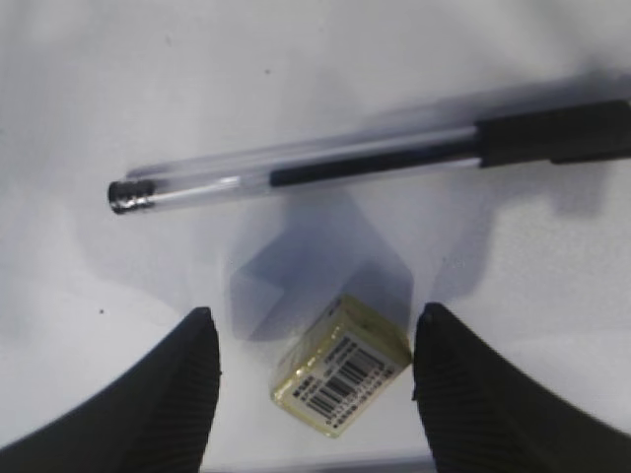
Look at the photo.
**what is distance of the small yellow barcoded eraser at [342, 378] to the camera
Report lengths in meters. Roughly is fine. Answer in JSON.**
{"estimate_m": 0.12}

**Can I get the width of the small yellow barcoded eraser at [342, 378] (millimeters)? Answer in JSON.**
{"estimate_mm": 24}

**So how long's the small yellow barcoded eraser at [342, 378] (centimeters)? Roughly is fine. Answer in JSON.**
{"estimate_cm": 3}

